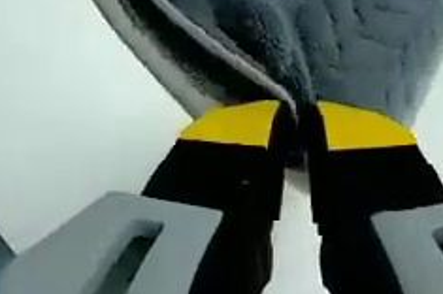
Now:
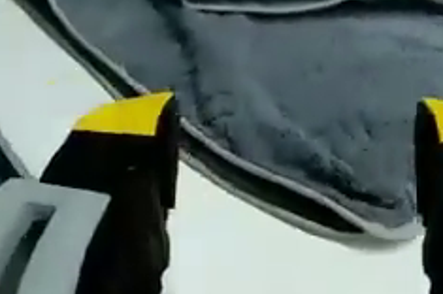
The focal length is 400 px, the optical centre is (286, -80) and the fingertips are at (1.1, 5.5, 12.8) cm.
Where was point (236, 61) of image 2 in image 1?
out of view
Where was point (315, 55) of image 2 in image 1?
out of view
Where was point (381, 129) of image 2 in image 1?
[374, 14]
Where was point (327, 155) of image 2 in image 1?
[291, 37]
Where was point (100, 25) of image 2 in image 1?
out of view
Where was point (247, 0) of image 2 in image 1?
out of view
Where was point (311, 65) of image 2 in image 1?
out of view
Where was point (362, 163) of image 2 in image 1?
[333, 64]
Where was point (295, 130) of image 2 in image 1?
out of view
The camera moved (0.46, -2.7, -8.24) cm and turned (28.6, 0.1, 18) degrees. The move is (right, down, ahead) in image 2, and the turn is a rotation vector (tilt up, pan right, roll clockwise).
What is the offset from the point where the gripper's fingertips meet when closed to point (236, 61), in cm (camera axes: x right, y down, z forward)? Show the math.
Match in image 1: out of view, so can't triangulate
Depth by eye: about 25.2 cm
Right of the camera: about -3.3 cm
Down from the camera: about 9.3 cm
From the fingertips = (right, down, depth) - fingertips = (-3.3, 9.3, 25.2) - (1.1, 5.5, 12.8) = (-4.4, 3.8, 12.4) cm
Would closing now pinch that exact spot? no
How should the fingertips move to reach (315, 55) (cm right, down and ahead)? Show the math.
Match in image 1: out of view, so can't triangulate
Depth by eye: about 30.2 cm
Right of the camera: about 2.3 cm
Down from the camera: about 10.7 cm
From the fingertips = (right, down, depth) - fingertips = (2.3, 10.7, 30.2) - (1.1, 5.5, 12.8) = (1.2, 5.2, 17.4) cm
Would closing now pinch that exact spot? no
